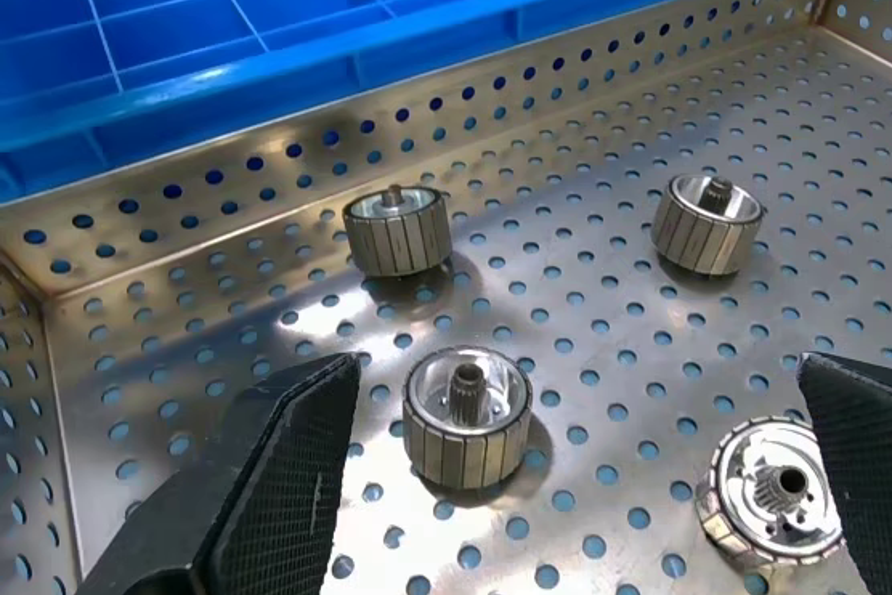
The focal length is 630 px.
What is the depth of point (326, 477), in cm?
8.4
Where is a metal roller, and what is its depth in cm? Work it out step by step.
Location: (397, 226)
Edge pixels: (350, 242), (447, 218)
Span in pixels = sqrt((447 - 350)**2 + (242 - 218)**2) = 100 px
Real span ~ 3.4 cm
Depth = focal length * real span / span in pixels = 630 * 3.4 / 100 = 21.4 cm
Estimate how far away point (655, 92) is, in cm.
31.0
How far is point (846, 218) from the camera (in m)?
0.252
